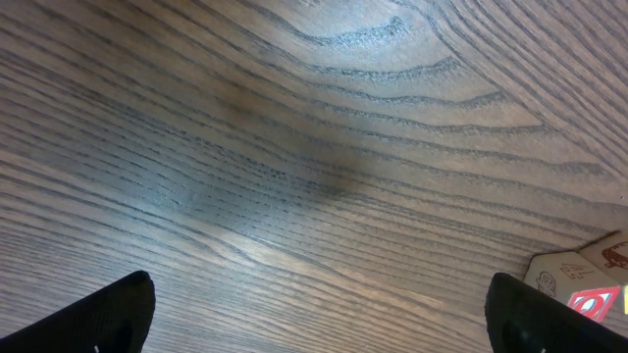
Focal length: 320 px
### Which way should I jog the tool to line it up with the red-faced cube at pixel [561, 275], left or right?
right

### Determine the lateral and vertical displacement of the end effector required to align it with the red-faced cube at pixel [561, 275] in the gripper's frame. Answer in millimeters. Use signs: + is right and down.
(146, 61)

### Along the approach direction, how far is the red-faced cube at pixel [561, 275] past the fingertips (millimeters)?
71

